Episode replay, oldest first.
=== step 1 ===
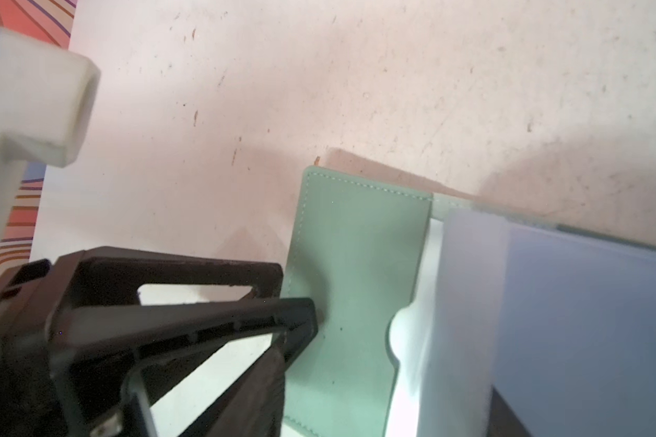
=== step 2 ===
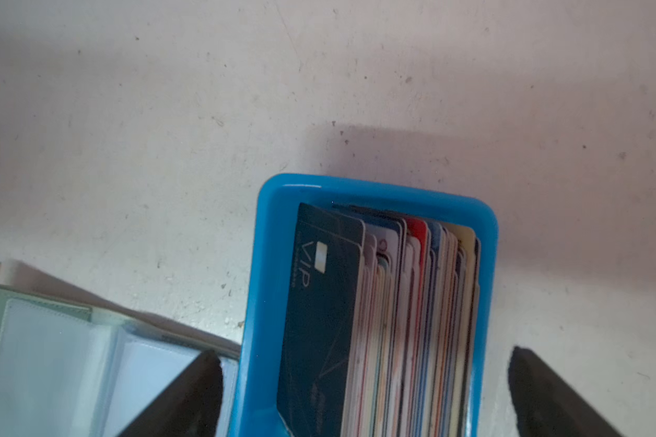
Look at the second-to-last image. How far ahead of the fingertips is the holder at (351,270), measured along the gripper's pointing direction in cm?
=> Around 4.9 centimetres to go.
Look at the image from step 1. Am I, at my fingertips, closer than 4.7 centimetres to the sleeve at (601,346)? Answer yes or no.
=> No.
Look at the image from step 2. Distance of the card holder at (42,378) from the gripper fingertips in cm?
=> 19.8 centimetres from the fingertips.
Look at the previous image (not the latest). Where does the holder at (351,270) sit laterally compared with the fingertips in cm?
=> About 0.2 centimetres left.
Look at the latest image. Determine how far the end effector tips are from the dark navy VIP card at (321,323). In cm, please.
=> 5.0 centimetres away.
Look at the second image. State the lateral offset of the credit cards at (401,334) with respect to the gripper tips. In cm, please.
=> 1.6 centimetres right.
